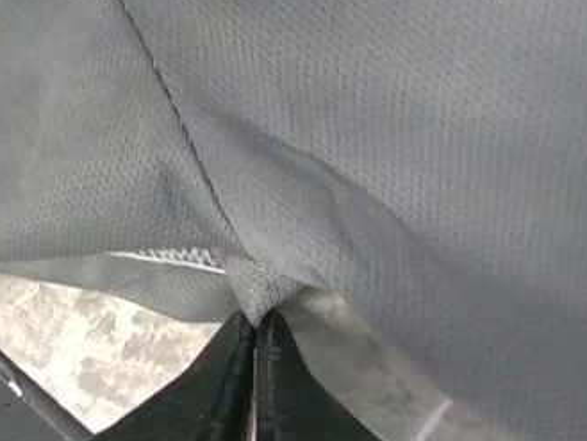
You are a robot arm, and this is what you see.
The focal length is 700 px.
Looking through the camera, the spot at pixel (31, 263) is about 0.17 m away.
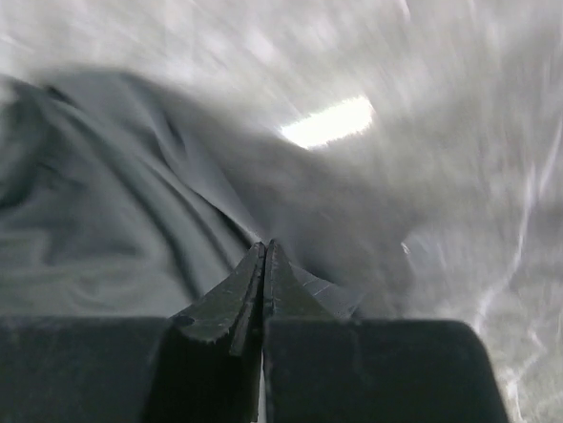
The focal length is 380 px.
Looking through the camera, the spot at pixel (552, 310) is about 0.19 m away.
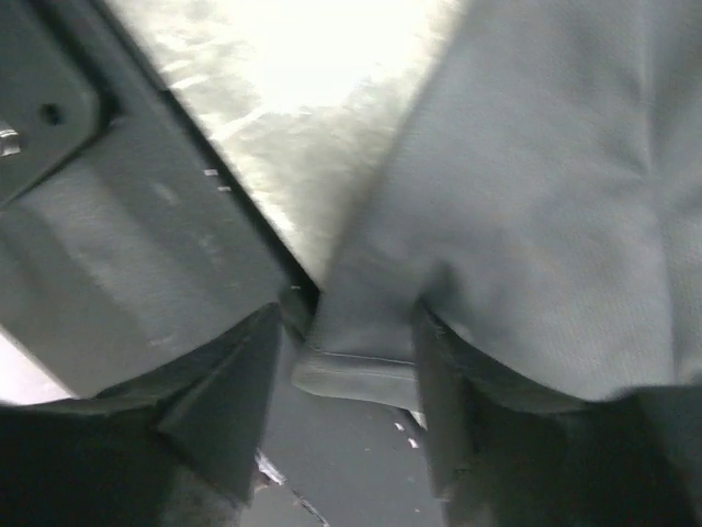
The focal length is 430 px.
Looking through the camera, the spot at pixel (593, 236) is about 0.13 m away.
